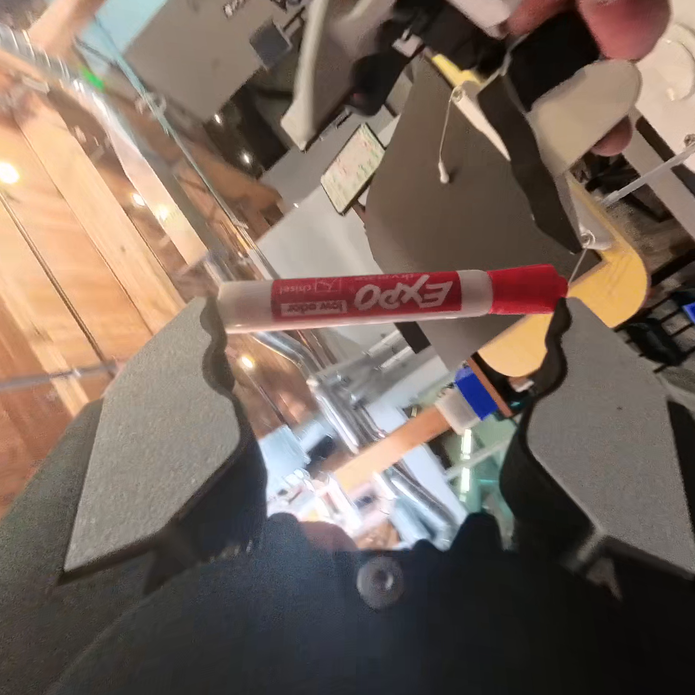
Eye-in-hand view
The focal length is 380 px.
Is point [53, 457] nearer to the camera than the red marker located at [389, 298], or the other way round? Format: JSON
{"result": "point [53, 457]"}
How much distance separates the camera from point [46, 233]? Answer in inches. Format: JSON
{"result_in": 132}
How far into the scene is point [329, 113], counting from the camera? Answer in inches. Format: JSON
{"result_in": 4}
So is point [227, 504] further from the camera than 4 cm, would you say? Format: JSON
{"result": true}
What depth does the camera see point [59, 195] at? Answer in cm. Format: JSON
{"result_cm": 373}
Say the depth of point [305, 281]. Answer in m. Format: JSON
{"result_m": 0.13}
